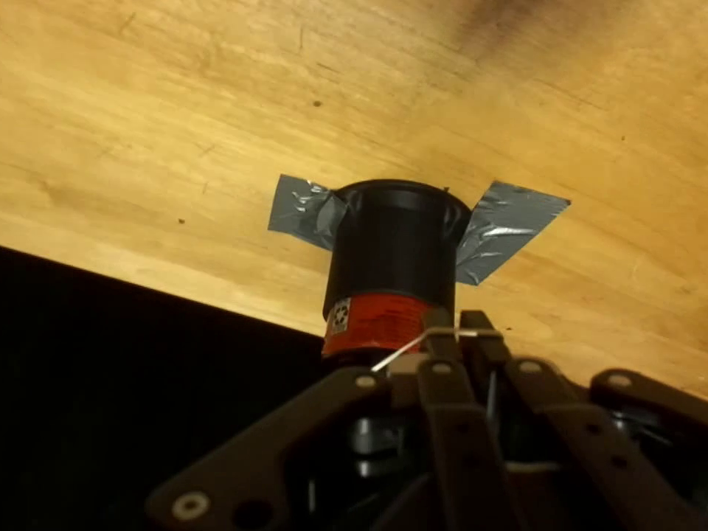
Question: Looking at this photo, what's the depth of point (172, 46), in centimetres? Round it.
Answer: Approx. 25 centimetres.

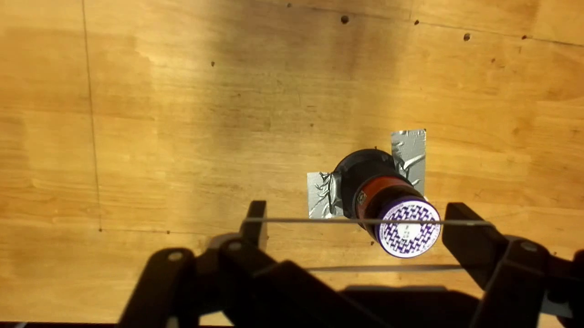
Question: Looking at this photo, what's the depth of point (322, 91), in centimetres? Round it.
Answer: Approx. 42 centimetres.

